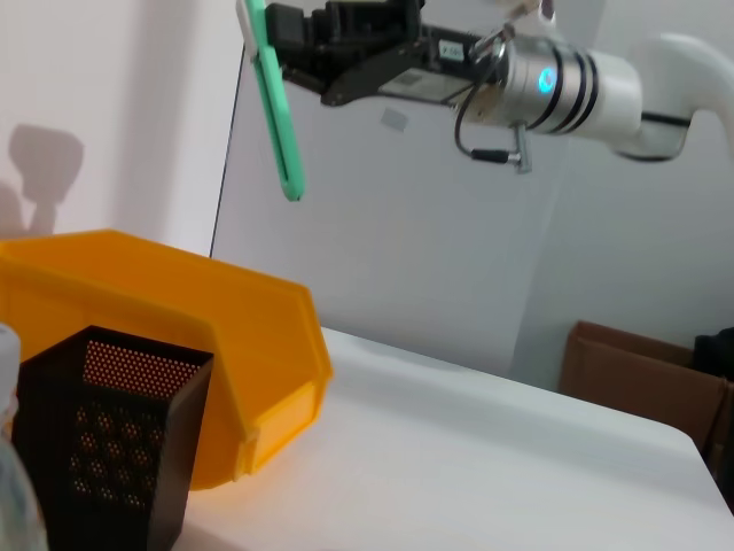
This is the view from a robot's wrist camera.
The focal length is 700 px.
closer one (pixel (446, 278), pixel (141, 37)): pixel (141, 37)
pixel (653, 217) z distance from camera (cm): 267.0
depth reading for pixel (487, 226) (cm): 82.9
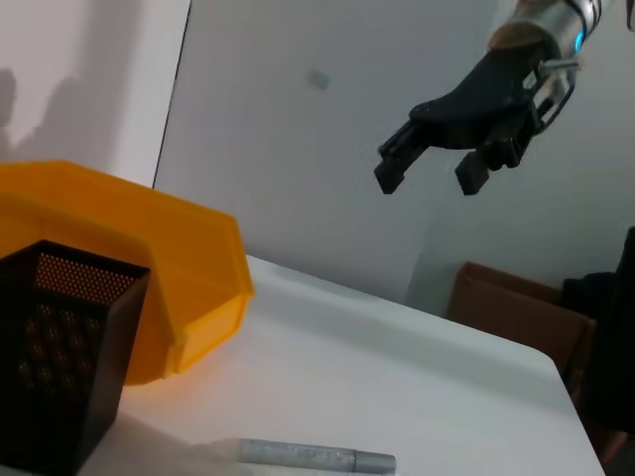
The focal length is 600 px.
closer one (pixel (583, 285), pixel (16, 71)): pixel (16, 71)
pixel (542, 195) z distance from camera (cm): 271.7
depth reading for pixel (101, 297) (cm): 38.7
